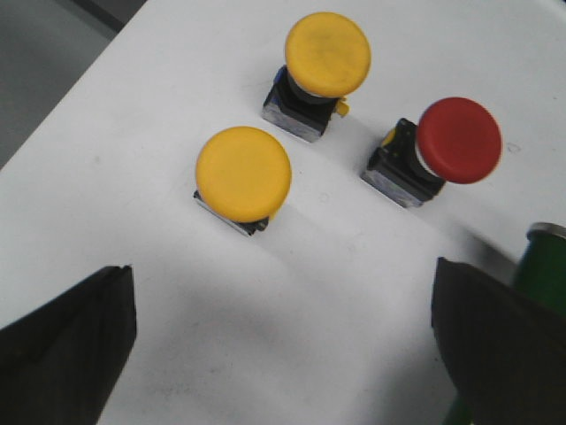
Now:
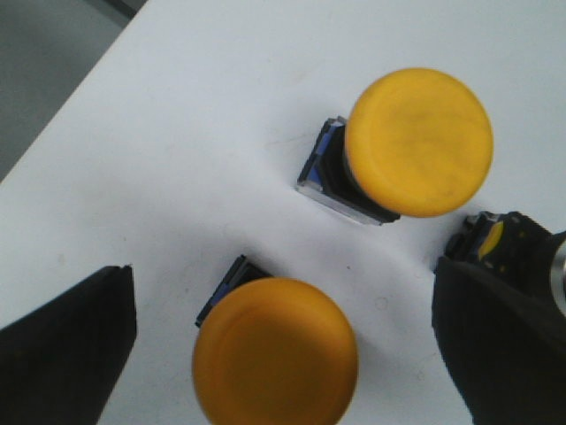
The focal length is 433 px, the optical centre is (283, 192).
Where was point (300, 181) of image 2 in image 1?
[264, 107]
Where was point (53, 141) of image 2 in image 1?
[92, 81]
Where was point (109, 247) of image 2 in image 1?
[131, 154]
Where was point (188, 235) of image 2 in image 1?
[186, 147]
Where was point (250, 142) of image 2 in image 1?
[230, 85]
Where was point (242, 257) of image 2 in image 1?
hidden
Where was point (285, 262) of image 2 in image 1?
hidden
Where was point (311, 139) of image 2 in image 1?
[273, 84]
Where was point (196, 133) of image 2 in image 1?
[192, 78]
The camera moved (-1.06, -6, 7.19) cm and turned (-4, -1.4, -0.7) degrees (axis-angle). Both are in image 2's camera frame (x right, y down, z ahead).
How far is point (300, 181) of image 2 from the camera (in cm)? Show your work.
In image 1: (264, 107)
Lens distortion: small
Without the rotation = (264, 107) rotated by (4, 1.4, 0.7) degrees = (276, 75)
Shift in y = 75 - 181 = -106 px
Pixels from centre = 75 - 192 = -117 px
Depth = (focal length * move down - pixels from centre * move ahead) / shift = (433 * (-6) - (-117) * 7.19) / (-106) = (-2598 - (-841.23)) / (-106) = -1756.77 / (-106) = 16.6 cm
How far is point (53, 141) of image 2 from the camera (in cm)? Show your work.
In image 1: (92, 81)
Lens distortion: small
Without the rotation = (92, 81) rotated by (4, 1.4, 0.7) degrees = (102, 47)
Shift in y = 47 - 141 = -94 px
Pixels from centre = 47 - 192 = -145 px
Depth = (focal length * move down - pixels from centre * move ahead) / shift = (433 * (-6) - (-145) * 7.19) / (-94) = (-2598 - (-1042.55)) / (-94) = -1555.45 / (-94) = 16.5 cm
